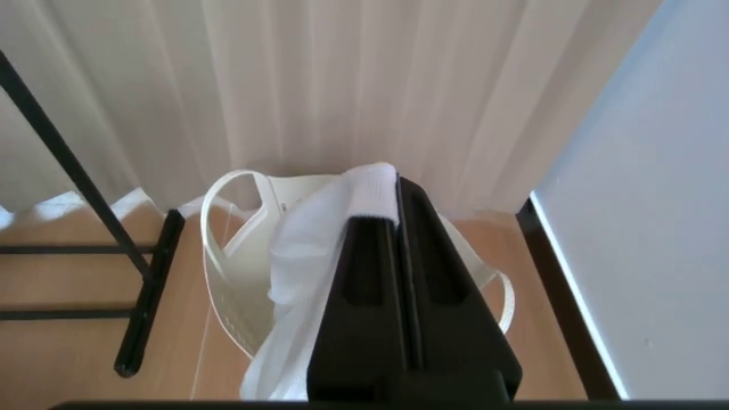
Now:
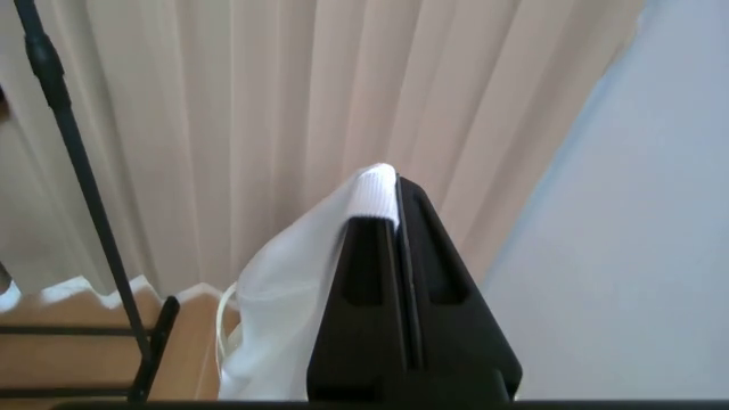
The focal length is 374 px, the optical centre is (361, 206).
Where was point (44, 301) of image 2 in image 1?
[40, 216]
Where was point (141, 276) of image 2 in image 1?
[139, 189]
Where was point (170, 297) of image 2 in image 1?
[172, 211]
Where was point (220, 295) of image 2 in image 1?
[229, 205]
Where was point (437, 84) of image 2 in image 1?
out of view
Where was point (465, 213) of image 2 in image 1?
[532, 76]
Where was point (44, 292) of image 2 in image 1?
[38, 207]
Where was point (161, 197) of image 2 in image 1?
[128, 76]
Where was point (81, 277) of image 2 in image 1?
[71, 192]
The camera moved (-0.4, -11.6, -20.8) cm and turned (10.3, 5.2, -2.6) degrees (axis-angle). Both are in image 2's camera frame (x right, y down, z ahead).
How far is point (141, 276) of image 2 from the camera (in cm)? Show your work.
Match in image 1: (139, 189)
Lens distortion: small
With the camera's turn undone = (139, 189) rotated by (-10.3, -5.2, 2.6) degrees = (88, 246)
Disparity in x = 88 - 141 = -53 px
Pixels from centre = 88 - 361 = -273 px
Depth = (focal length * move right - pixels from centre * move ahead) / disparity = (374 * (-0.4) - (-273) * (-20.8)) / (-53) = (-149.6 - 5678.4) / (-53) = -5828 / (-53) = 110.0 cm
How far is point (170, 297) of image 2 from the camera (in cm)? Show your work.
Match in image 1: (172, 211)
Lens distortion: small
With the camera's turn undone = (172, 211) rotated by (-10.3, -5.2, 2.6) degrees = (122, 271)
Disparity in x = 122 - 170 = -48 px
Pixels from centre = 122 - 361 = -239 px
Depth = (focal length * move right - pixels from centre * move ahead) / disparity = (374 * (-0.4) - (-239) * (-20.8)) / (-48) = (-149.6 - 4971.2) / (-48) = -5120.8 / (-48) = 106.7 cm
